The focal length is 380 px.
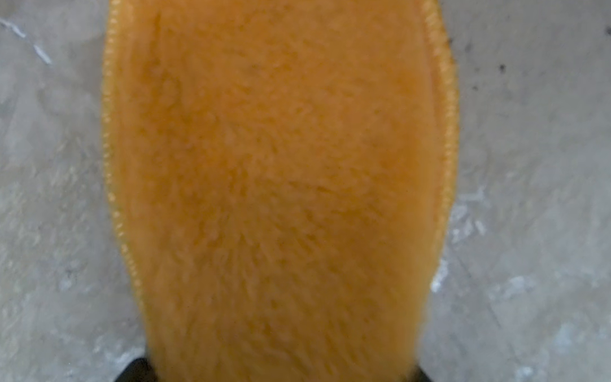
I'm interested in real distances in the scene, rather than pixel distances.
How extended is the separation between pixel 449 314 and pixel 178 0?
9.6 centimetres

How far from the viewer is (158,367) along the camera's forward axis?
0.08 m

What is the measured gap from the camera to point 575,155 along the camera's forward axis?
0.10 meters

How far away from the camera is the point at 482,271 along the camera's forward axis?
0.10 metres

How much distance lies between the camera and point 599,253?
10.4cm

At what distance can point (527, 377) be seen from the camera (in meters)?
0.11

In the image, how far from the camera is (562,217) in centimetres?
10.1

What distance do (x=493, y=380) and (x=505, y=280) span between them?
2.5 centimetres

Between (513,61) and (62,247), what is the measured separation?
118 millimetres

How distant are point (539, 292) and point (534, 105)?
44mm

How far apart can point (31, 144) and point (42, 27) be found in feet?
0.09

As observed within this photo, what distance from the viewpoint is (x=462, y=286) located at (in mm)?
102

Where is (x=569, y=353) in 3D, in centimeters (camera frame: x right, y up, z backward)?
(6.6, -3.8, -10.7)

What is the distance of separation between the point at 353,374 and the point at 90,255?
0.220 feet

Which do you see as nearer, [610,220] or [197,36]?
[197,36]

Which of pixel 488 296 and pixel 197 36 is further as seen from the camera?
pixel 488 296

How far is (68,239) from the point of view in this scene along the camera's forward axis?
0.09 metres

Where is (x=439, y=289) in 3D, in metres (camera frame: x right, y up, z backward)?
(0.033, -0.023, -0.102)

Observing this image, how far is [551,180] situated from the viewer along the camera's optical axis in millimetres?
100

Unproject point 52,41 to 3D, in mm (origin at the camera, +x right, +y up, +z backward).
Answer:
(-60, 33, -83)
